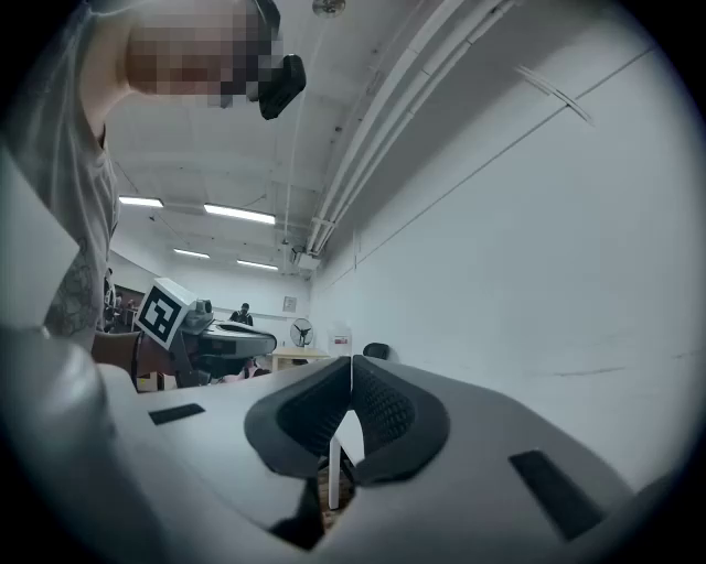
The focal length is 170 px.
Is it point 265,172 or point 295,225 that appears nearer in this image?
point 265,172

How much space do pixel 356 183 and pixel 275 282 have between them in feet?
16.796

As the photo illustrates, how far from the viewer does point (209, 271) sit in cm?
482.7

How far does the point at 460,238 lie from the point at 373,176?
175.0 cm

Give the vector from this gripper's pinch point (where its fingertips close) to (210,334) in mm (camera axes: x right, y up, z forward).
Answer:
(-180, -20, 64)

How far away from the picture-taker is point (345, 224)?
2958 mm

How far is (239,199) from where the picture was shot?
2.791 m

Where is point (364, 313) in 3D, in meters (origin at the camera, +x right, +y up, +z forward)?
(0.109, -0.402, 1.852)

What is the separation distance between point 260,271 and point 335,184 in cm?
511.3

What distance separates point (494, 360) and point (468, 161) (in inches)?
43.50

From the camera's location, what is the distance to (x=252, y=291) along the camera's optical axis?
528.4 cm

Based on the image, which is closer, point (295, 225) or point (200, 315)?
point (200, 315)

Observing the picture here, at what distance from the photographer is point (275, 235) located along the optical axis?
3.990 m

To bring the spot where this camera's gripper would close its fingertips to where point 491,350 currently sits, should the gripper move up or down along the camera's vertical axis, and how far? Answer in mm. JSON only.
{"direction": "down", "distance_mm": 274}

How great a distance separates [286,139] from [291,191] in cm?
93.7

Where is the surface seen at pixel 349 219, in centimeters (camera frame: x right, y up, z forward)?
(-9.9, 100.9, 280.9)

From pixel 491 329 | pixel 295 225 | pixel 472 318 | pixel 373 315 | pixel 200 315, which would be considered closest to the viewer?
pixel 200 315

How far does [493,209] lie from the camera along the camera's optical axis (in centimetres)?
65.5

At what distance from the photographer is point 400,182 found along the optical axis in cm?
147.1

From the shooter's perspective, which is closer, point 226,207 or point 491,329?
point 491,329

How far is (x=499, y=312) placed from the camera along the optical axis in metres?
0.595

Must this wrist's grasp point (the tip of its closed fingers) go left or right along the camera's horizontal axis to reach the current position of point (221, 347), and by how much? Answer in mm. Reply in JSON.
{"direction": "left", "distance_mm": 168}

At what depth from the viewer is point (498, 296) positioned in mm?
611

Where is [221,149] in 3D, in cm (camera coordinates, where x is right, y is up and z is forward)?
(-208.7, 201.2, 179.4)

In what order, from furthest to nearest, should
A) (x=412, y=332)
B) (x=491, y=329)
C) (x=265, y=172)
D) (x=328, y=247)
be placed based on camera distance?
(x=328, y=247), (x=265, y=172), (x=412, y=332), (x=491, y=329)

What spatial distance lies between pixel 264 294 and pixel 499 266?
6180 mm

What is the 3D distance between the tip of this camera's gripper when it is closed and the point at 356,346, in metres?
1.966
